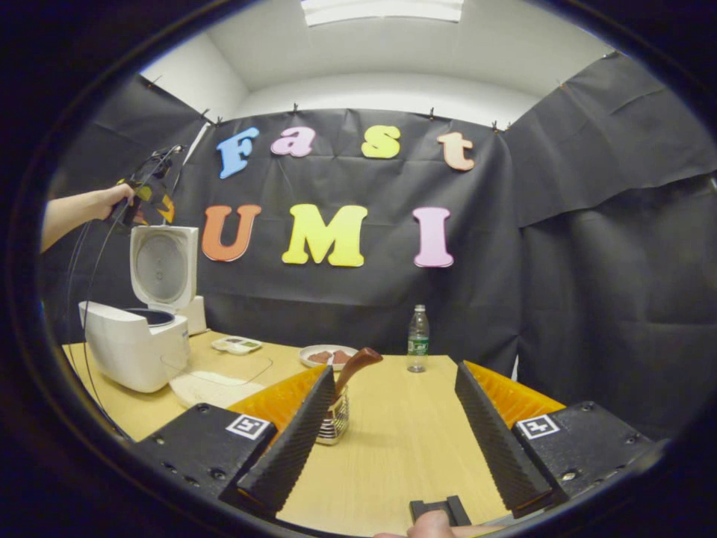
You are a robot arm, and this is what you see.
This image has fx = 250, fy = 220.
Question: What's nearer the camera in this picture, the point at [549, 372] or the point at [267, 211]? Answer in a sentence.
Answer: The point at [549, 372] sits closer.

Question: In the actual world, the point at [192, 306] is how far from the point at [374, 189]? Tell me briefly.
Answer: About 38.1 inches, straight-line.

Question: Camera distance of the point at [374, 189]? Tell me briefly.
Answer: 40.5 inches, roughly.

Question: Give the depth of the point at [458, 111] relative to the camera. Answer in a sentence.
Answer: It's roughly 43.9 inches from the lens.

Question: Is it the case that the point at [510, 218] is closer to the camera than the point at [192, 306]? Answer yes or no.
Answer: no

